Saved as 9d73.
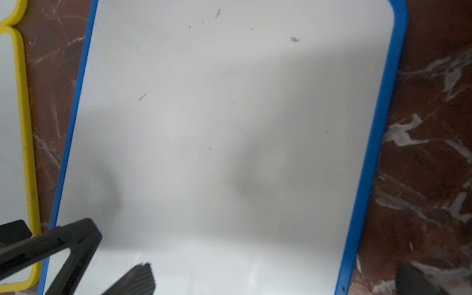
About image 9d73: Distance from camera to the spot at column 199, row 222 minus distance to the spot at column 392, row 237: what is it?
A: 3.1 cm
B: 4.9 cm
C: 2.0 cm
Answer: B
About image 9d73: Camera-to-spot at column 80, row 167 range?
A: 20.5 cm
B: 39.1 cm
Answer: A
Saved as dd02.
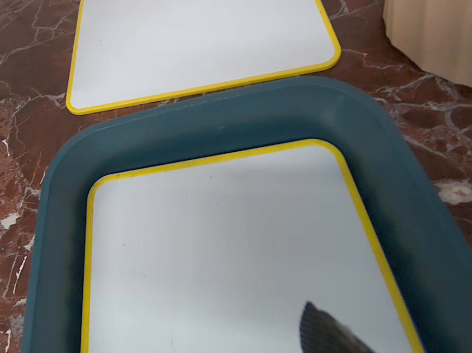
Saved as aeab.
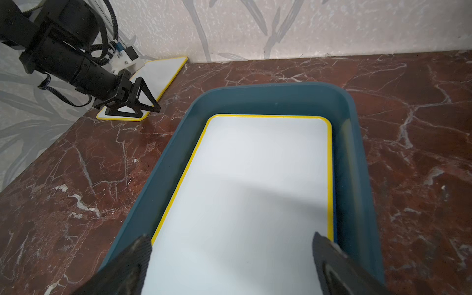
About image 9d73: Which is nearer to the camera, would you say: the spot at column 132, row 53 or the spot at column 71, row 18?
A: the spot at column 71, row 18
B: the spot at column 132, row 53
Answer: B
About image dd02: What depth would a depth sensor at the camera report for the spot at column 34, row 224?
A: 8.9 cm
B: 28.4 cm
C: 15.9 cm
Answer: B
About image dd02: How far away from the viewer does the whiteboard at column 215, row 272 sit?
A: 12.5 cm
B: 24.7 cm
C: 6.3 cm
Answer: B
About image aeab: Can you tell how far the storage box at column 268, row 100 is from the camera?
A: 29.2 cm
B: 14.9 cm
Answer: A
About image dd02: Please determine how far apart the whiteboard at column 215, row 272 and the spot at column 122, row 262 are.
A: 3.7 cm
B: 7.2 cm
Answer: B
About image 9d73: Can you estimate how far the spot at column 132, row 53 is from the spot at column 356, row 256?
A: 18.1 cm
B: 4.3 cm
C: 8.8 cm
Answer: A
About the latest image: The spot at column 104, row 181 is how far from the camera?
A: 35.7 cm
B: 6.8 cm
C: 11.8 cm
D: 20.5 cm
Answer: A
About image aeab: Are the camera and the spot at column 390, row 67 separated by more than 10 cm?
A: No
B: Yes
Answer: B
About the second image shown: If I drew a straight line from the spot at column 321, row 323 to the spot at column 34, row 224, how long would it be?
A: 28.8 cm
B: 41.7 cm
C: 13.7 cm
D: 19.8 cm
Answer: A
